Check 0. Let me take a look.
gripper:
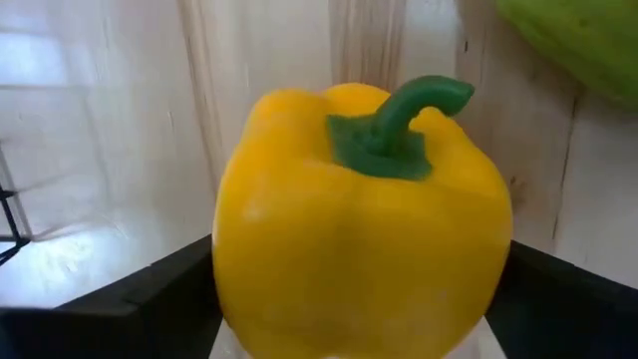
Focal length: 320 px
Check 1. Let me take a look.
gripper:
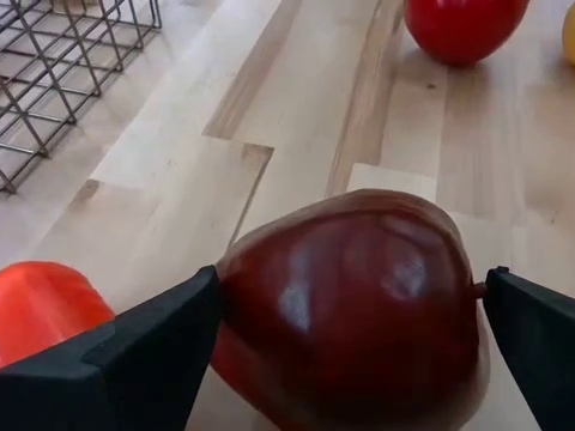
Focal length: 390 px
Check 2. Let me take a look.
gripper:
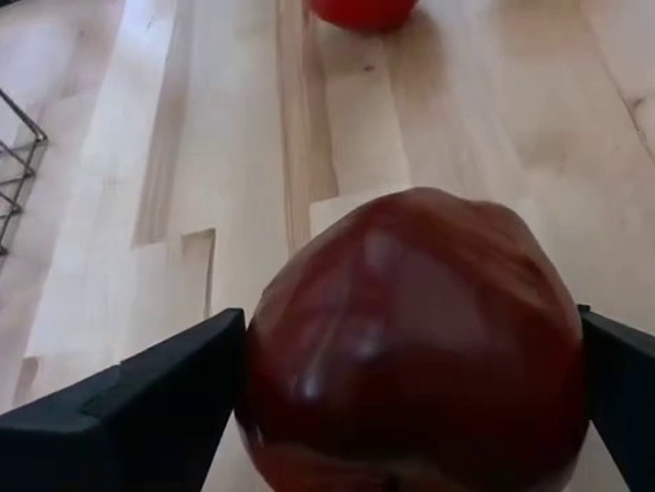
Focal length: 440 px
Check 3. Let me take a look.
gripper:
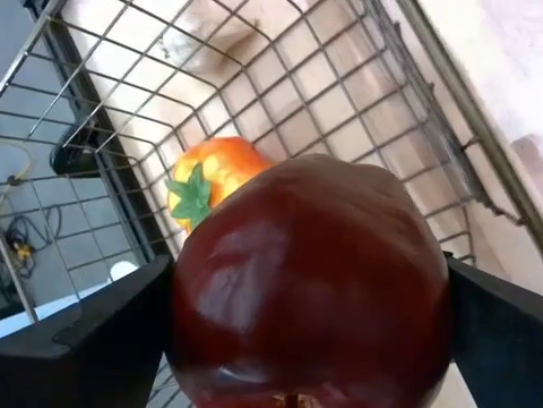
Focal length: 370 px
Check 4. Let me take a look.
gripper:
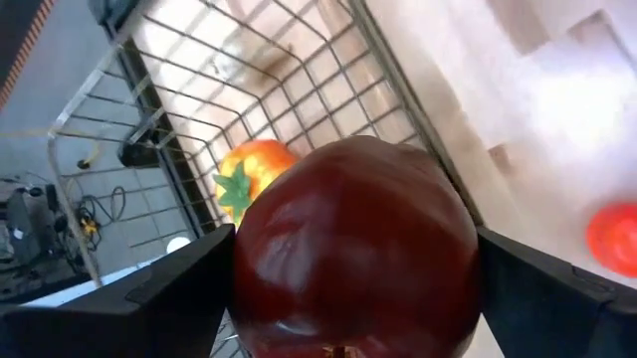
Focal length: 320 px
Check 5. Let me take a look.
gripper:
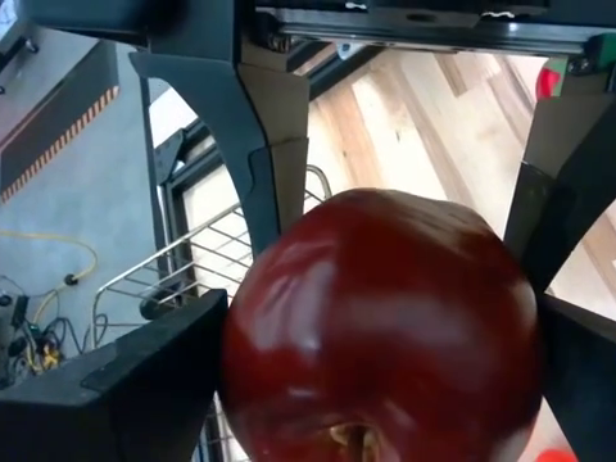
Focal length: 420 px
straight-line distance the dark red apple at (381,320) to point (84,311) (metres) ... 2.539
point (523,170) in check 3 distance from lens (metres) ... 0.196
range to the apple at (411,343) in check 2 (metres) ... 0.075
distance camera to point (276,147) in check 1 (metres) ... 0.212
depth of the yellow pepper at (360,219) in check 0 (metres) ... 0.067
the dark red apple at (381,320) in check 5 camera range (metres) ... 0.072
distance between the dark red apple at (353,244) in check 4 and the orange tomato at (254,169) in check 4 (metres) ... 0.183
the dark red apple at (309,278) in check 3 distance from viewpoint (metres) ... 0.073
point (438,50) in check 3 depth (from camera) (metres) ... 0.102
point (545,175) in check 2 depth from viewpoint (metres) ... 0.160
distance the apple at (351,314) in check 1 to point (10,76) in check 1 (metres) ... 0.278
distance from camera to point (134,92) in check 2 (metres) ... 0.272
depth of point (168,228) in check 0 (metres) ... 0.153
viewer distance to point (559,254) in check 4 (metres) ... 0.207
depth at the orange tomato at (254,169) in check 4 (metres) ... 0.245
